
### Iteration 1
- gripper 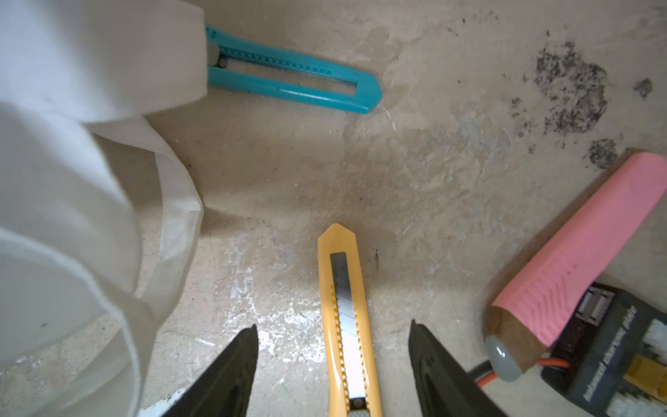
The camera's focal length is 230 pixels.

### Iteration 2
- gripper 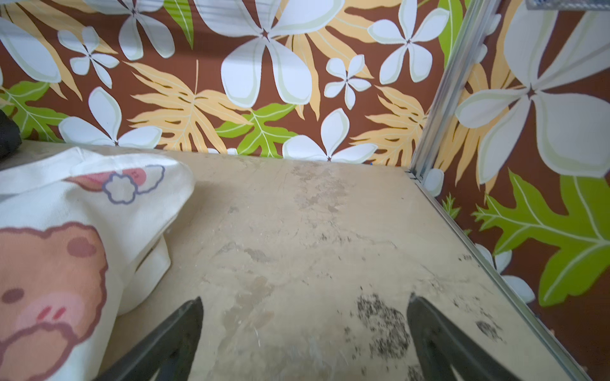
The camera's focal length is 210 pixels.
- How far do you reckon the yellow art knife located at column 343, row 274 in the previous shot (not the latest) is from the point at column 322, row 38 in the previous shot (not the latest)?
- 14.5 centimetres.
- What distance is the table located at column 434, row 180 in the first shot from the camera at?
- 15.3 centimetres.
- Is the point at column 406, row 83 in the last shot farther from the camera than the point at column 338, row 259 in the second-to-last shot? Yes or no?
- Yes.
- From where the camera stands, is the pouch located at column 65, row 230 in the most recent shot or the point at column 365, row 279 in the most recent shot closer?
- The pouch located at column 65, row 230 in the most recent shot.
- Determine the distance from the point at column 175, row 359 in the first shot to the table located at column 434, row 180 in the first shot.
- 20.1 centimetres.
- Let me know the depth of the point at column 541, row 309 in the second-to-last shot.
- 13.6 centimetres.
